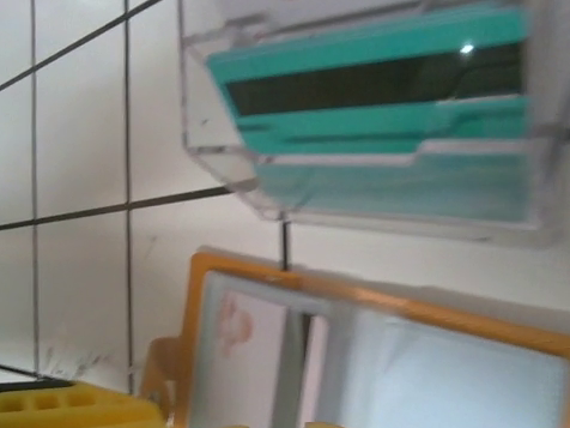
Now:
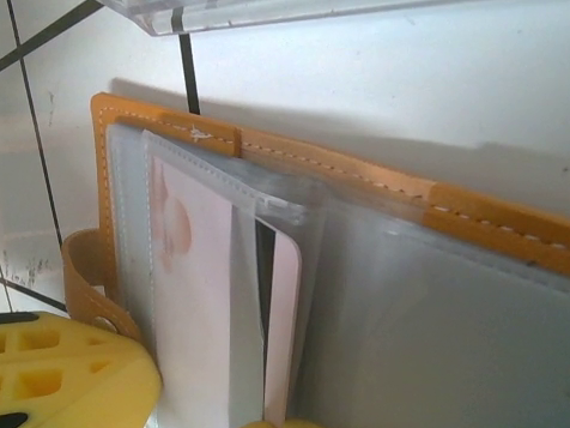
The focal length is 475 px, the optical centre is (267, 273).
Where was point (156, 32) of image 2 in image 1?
[265, 217]
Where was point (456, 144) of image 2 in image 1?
[447, 296]
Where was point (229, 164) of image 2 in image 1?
[319, 296]
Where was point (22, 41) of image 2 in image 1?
[133, 199]
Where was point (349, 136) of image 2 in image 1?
[390, 287]
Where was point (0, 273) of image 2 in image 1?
[34, 368]
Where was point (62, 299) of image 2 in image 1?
[117, 389]
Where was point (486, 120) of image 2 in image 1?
[461, 287]
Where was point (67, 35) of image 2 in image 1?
[182, 204]
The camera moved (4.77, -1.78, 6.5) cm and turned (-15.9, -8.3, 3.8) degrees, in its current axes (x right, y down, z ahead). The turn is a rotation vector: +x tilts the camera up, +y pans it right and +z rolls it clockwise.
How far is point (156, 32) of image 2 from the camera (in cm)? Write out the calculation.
In image 1: (265, 217)
Lens distortion: small
Corrected for the turn = (265, 217) rotated by (15.9, 8.3, -3.8) degrees = (328, 71)
Disparity in x = 328 − 156 = 172 px
Pixels from centre = 328 − 267 = 61 px
Depth = (focal length × move right − pixels from centre × move ahead) ÷ disparity = (475 × 4.77 − 61 × 6.5) ÷ 172 = (2265.75 − 396.5) ÷ 172 = 1869.25 ÷ 172 = 10.9 cm
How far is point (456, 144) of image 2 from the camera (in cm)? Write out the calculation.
In image 1: (447, 296)
Lens distortion: small
Corrected for the turn = (447, 296) rotated by (15.9, 8.3, -3.8) degrees = (535, 143)
Disparity in x = 535 − 456 = 79 px
Pixels from centre = 535 − 267 = 268 px
Depth = (focal length × move right − pixels from centre × move ahead) ÷ disparity = (475 × 4.77 − 268 × 6.5) ÷ 79 = (2265.75 − 1742) ÷ 79 = 523.75 ÷ 79 = 6.6 cm
